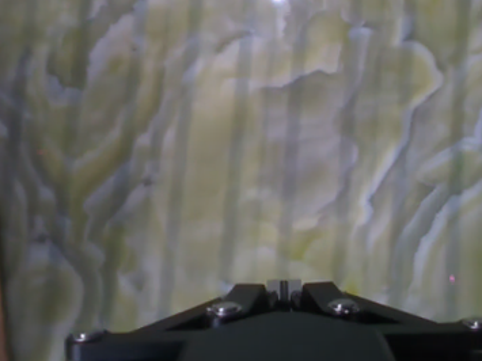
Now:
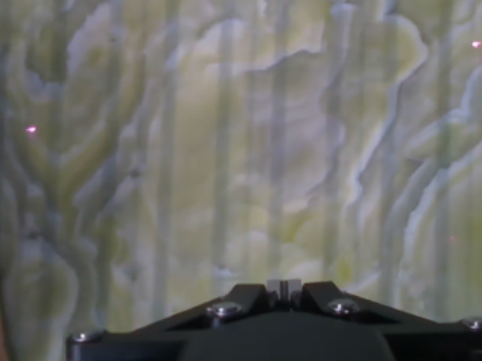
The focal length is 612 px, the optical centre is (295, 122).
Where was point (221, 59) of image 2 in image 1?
[239, 74]
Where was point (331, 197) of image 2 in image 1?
[342, 217]
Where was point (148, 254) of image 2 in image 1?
[154, 265]
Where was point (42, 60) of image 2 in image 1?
[63, 65]
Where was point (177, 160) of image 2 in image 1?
[189, 172]
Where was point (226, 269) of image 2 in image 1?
[231, 284]
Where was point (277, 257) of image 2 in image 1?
[284, 275]
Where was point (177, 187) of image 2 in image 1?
[187, 199]
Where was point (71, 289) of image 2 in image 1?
[73, 296]
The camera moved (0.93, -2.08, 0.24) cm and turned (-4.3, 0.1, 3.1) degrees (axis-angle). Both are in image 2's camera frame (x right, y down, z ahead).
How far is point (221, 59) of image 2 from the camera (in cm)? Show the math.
Match in image 1: (239, 74)
Lens distortion: small
Corrected for the turn = (239, 74) rotated by (4.3, -0.1, -3.1) degrees = (234, 31)
Shift in y = 31 - 59 = -28 px
Pixels from centre = 31 - 122 = -91 px
Depth = (focal length * move down - pixels from centre * move ahead) / shift = (612 * (-2.08) - (-91) * 0.24) / (-28) = (-1272.96 - (-21.84)) / (-28) = -1251.12 / (-28) = 44.7 cm
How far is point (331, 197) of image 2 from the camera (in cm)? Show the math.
Match in image 1: (342, 217)
Lens distortion: small
Corrected for the turn = (342, 217) rotated by (4.3, -0.1, -3.1) degrees = (344, 168)
Shift in y = 168 - 197 = -29 px
Pixels from centre = 168 - 122 = 46 px
Depth = (focal length * move down - pixels from centre * move ahead) / shift = (612 * (-2.08) - 46 * 0.24) / (-29) = (-1272.96 - 11.04) / (-29) = -1284 / (-29) = 44.3 cm
